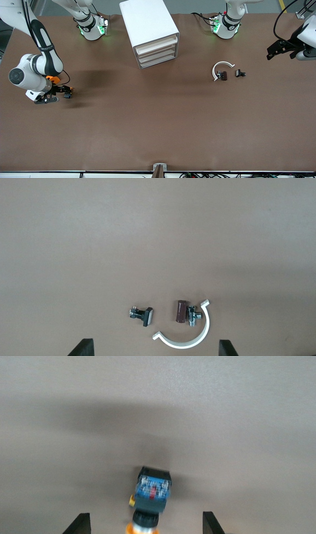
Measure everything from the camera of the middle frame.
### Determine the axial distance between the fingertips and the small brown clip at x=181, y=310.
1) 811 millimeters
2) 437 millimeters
2) 437 millimeters

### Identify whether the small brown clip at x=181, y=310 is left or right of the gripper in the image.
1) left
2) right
2) right

